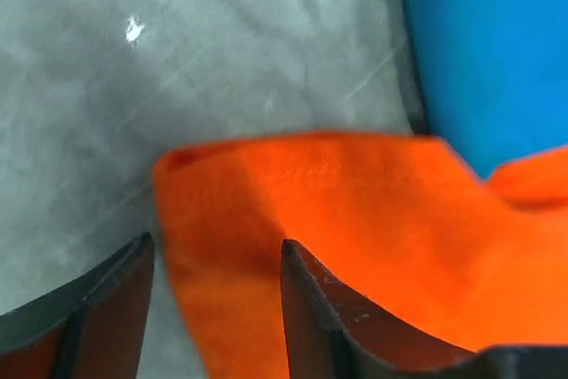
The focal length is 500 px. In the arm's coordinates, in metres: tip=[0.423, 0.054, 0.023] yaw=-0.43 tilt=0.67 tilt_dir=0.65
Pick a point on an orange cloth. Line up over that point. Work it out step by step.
Orange cloth: at (526, 255)
Going straight down, the gripper lands at: (212, 245)
Gap right in the image ≈ 0.109 m
Gap up in the image ≈ -0.009 m
Image right, in the arm's axes = (cos(yaw), sin(yaw)) = (cos(-0.43), sin(-0.43)) = (0.909, -0.417)
Image up, in the arm's axes = (-sin(yaw), cos(yaw)) = (0.417, 0.909)
Move = gap right × image right + gap up × image up = 0.109 × (0.909, -0.417) + (-0.009) × (0.417, 0.909) = (0.095, -0.054) m
Target = tip + move = (0.423, 0.054) + (0.095, -0.054) = (0.518, 0.000) m
Distance to move = √(0.095² + (-0.054)²) = 0.109 m
Lined up before the move (within 0.02 m)? 0.109 ≥ 0.02, so no
